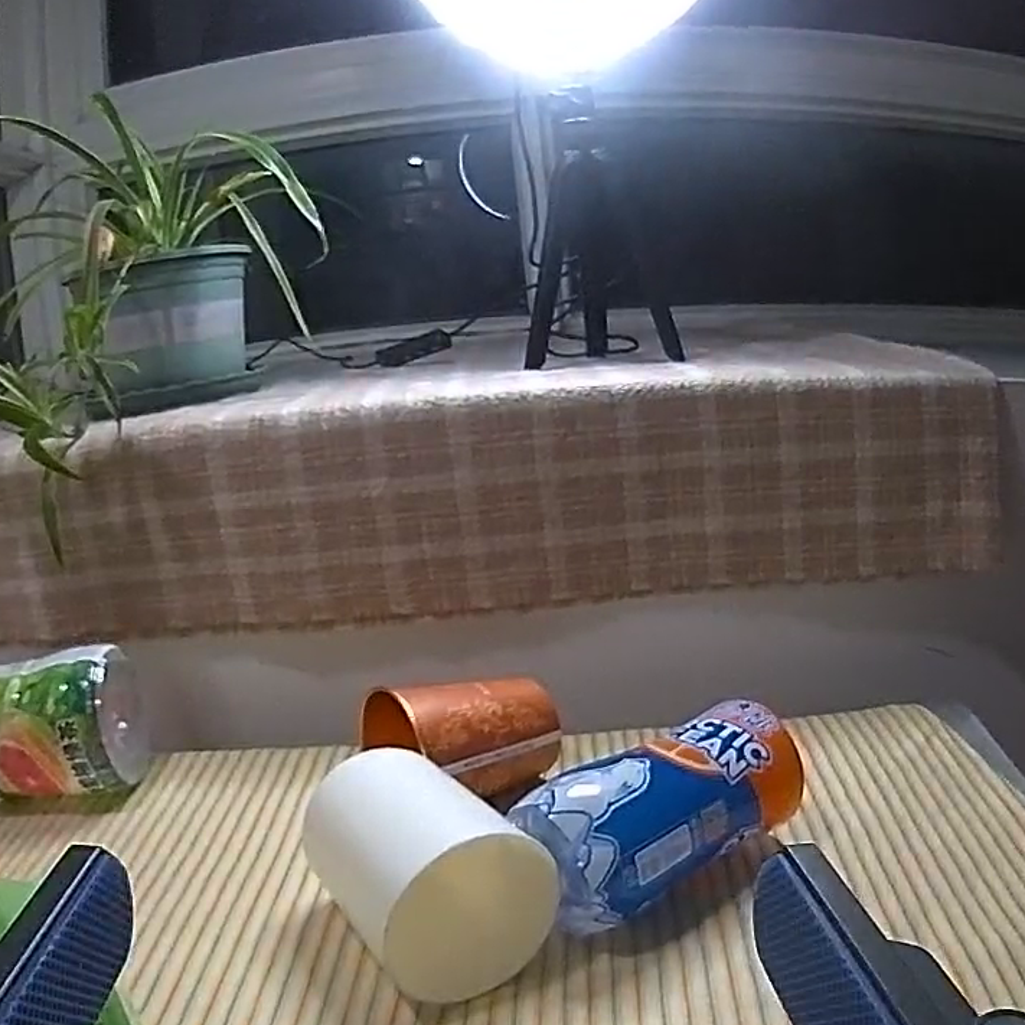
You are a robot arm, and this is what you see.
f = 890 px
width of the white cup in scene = 6.6 centimeters
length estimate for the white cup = 10.8 centimeters
